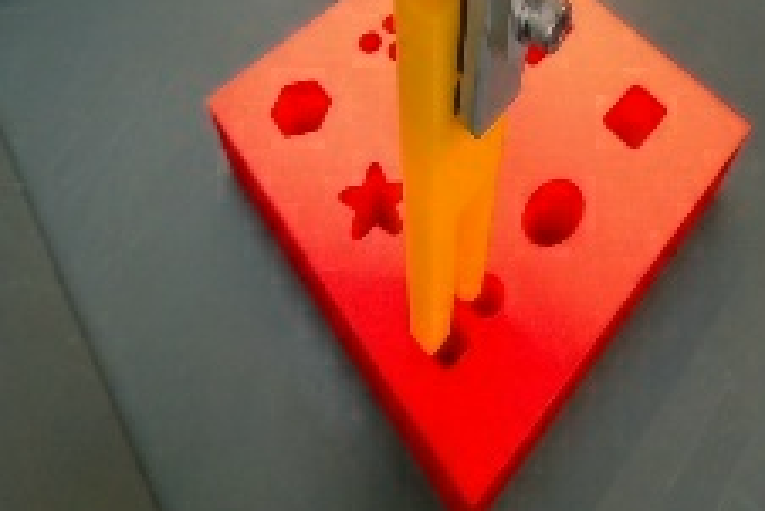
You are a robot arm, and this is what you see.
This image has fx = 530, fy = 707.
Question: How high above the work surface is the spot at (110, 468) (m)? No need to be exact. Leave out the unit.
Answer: 0.02

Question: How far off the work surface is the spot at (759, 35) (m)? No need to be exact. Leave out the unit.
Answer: 0.00

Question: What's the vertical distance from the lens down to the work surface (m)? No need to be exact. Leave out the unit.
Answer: 0.28

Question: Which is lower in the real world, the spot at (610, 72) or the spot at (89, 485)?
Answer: spot at (89, 485)

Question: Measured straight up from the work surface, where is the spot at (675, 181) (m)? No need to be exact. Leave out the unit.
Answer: 0.05

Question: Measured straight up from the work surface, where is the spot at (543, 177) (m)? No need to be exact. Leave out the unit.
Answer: 0.05

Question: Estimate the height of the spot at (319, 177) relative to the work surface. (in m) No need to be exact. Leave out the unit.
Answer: 0.05

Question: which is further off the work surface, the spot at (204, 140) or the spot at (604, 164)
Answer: spot at (604, 164)

